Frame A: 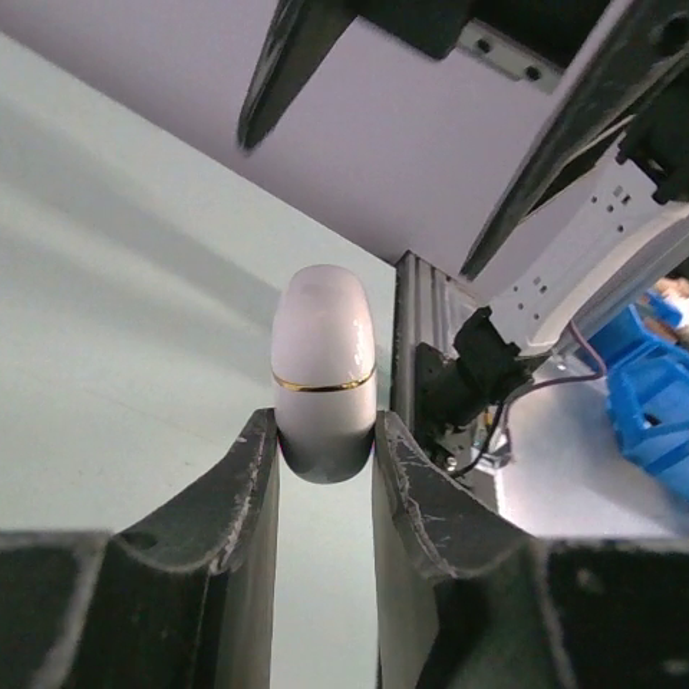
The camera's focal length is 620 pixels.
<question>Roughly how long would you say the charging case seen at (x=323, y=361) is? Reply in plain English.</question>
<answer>Maybe 0.049 m.</answer>
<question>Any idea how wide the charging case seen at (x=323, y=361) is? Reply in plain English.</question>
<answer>That'd be about 0.021 m.</answer>
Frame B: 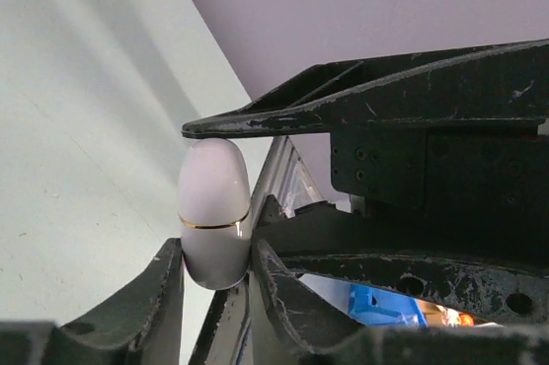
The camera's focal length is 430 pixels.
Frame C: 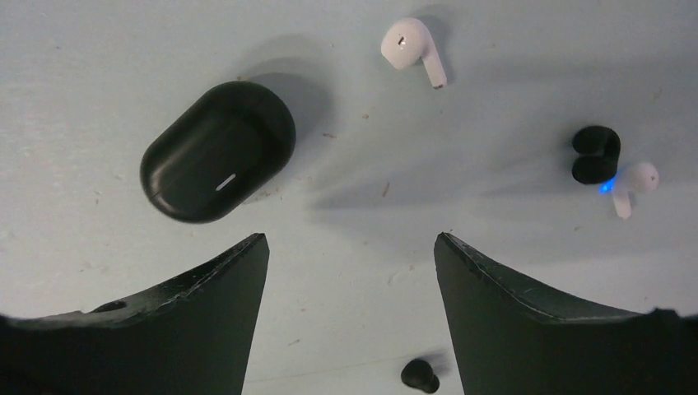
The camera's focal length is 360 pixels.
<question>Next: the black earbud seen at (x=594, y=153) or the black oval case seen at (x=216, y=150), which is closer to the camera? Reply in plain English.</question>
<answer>The black oval case is closest.</answer>
